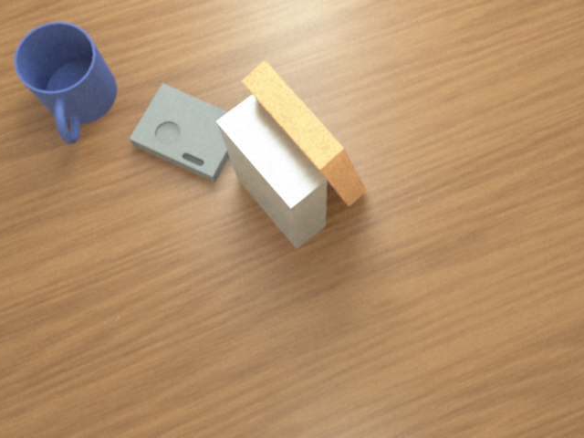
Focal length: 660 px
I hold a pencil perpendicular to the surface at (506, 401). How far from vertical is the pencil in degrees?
0°
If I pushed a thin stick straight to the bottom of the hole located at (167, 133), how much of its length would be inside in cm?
0.4 cm
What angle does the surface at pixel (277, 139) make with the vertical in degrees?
90°
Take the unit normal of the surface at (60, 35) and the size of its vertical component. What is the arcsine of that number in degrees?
0°
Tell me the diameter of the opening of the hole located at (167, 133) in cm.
2.8 cm
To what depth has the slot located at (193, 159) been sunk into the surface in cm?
0.9 cm
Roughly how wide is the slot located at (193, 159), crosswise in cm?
0.8 cm
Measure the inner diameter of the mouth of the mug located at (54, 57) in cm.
7.7 cm
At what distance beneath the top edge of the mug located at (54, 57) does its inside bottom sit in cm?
7.5 cm
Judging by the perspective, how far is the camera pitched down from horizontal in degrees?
74°
